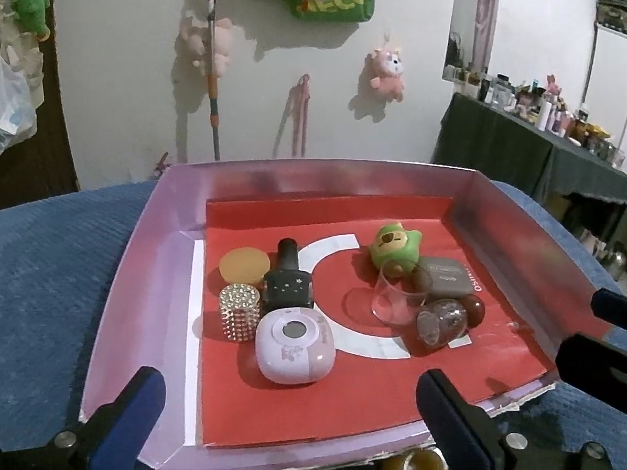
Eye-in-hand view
Input: If you cut the photo in half but wanted to keep the part of the shallow pink tray at [134, 282], which half would you keep, left or right?
Output: left
Input: After the grey compact and the studded silver cylinder at [239, 312] trade places, the studded silver cylinder at [239, 312] ends up on which side of where it started in the image, left or right?
Output: right
Input: Would nudging the camera rightward bring the grey compact closer to the middle of the view?
Output: yes
Input: After rotating the image 180 degrees, does the green toy appear to the left of the black nail polish bottle at [289, 282]?
Output: yes
Input: If a box is put right beside the green toy on its right-hand side in the picture, is it horizontally closer to the studded silver cylinder at [239, 312] than the green toy is?
Output: no
